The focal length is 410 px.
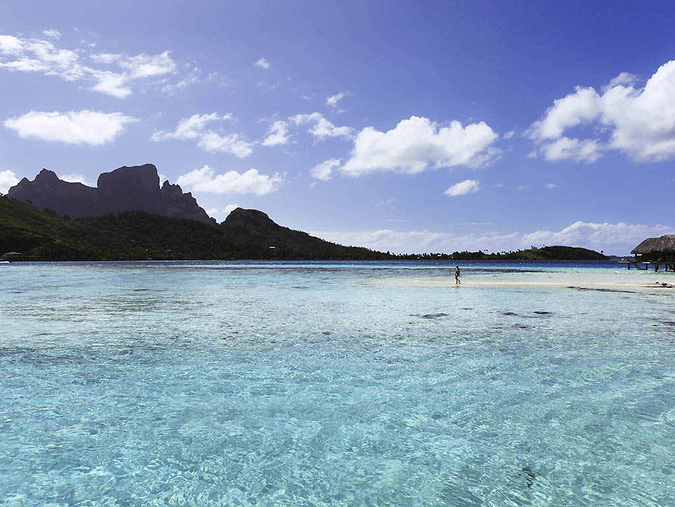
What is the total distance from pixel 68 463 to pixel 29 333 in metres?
13.5

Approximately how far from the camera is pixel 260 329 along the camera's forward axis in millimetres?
17688

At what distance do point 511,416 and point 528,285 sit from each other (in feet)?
136

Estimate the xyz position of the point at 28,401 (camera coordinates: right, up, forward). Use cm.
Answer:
(-655, -313, 878)

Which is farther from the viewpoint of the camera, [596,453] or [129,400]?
[129,400]

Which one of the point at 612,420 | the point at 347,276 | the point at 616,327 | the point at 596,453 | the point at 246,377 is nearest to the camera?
the point at 596,453

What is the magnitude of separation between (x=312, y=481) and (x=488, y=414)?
396cm

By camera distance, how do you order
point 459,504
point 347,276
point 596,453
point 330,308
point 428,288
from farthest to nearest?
1. point 347,276
2. point 428,288
3. point 330,308
4. point 596,453
5. point 459,504

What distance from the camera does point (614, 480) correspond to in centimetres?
559

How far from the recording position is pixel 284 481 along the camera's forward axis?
5652mm

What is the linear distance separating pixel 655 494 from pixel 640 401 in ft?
13.6

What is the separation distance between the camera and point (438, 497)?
5.22 metres

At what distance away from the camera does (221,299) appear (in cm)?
3092

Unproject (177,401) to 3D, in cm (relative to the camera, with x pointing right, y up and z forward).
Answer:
(-340, -314, 884)

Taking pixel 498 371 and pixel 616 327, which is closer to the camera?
pixel 498 371

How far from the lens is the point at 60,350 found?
1370cm

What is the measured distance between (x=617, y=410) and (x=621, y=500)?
145 inches

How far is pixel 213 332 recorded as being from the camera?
17.0m

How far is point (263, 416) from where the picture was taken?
315 inches

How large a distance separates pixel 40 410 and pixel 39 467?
2.76 m

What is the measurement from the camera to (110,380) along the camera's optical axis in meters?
10.3

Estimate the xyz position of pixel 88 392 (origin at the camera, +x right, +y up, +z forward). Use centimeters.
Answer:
(-559, -312, 933)

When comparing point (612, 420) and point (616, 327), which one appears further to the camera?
point (616, 327)
